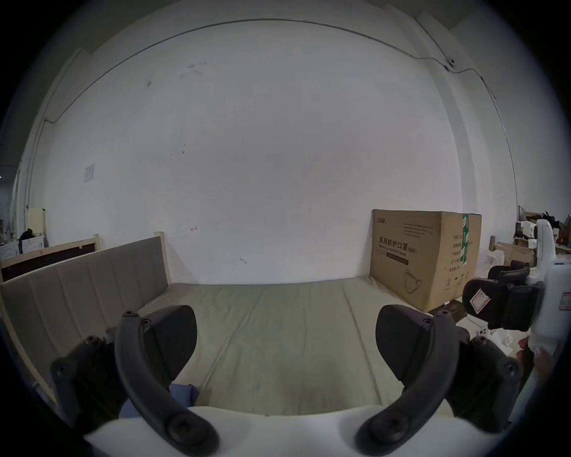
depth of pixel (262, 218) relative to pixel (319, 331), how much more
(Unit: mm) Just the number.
470
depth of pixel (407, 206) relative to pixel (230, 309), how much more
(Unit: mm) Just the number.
387
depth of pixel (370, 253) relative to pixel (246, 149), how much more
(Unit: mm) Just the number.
154
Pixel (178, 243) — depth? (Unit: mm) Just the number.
1028
